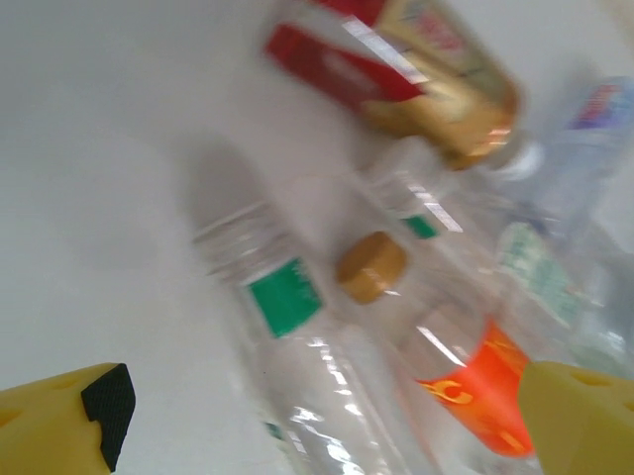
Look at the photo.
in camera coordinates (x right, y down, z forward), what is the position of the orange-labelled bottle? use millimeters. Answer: (84, 79, 204)
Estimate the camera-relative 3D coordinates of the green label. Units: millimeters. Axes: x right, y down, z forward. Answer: (-13, 26, 167)
